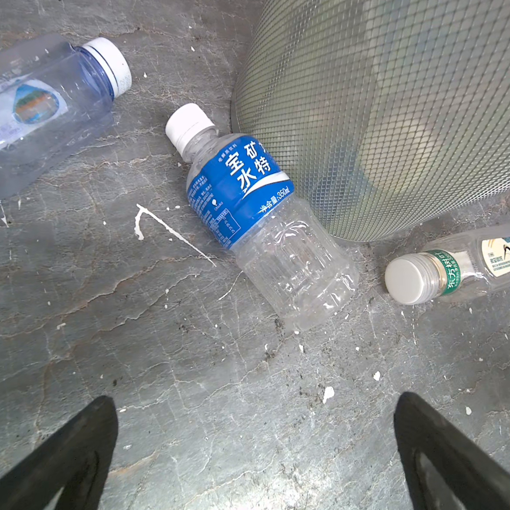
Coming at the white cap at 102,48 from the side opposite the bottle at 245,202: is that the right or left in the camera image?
Left.
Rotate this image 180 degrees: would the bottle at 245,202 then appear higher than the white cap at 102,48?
Yes.
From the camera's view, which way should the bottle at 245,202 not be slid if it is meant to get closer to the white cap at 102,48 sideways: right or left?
Right.
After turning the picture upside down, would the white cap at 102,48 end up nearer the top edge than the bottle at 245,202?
No.
